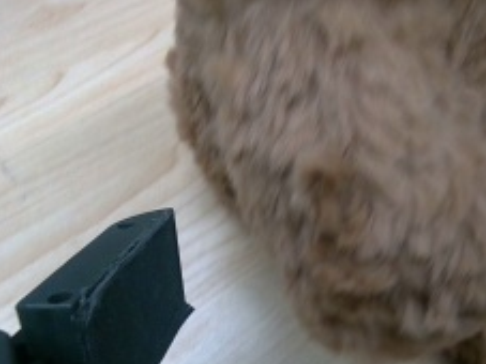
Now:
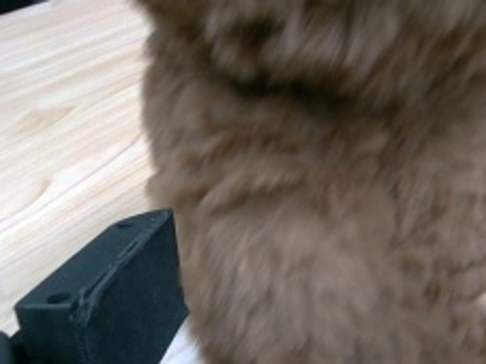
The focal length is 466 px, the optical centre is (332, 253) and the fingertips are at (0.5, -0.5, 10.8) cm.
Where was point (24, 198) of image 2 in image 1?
[38, 89]
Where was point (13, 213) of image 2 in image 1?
[27, 103]
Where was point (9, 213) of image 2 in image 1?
[22, 102]
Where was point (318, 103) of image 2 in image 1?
out of view
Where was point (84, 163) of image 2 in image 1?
[100, 57]
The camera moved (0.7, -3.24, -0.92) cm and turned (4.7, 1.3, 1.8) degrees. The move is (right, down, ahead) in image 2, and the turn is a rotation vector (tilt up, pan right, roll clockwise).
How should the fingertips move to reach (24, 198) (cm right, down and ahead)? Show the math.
In image 1: (38, 89)
Lens distortion: small
Corrected for the turn = (38, 89) rotated by (-4.7, -1.3, -1.8) degrees = (26, 138)
Disparity in y = 138 − 198 = -60 px
Pixels from centre = 138 − 253 = -115 px
Depth = (focal length × move down − pixels from centre × move ahead) / disparity = (466 × (-3.24) − (-115) × (-0.92)) / (-60) = (-1509.84 − 105.8) / (-60) = -1615.64 / (-60) = 26.9 cm
Right of the camera ≈ -17.9 cm
Down from the camera ≈ -3.2 cm
From the fingertips = (right, down, depth) − fingertips = (-17.9, -3.2, 26.9) − (0.5, -0.5, 10.8) = (-18.4, -2.7, 16.1) cm
If I closed now, would that point be between the fingertips? no
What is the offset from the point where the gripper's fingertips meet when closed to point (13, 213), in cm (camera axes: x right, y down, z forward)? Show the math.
In image 1: (27, 103)
Lens distortion: small
Corrected for the turn = (27, 103) rotated by (-4.7, -1.3, -1.8) degrees = (15, 152)
Disparity in y = 152 − 213 = -61 px
Pixels from centre = 152 − 253 = -101 px
Depth = (focal length × move down − pixels from centre × move ahead) / disparity = (466 × (-3.24) − (-101) × (-0.92)) / (-61) = (-1509.84 − 92.92) / (-61) = -1602.76 / (-61) = 26.3 cm
Right of the camera ≈ -18.2 cm
Down from the camera ≈ -2.3 cm
From the fingertips = (right, down, depth) − fingertips = (-18.2, -2.3, 26.3) − (0.5, -0.5, 10.8) = (-18.7, -1.8, 15.5) cm
If I closed now, would that point be between the fingertips? no
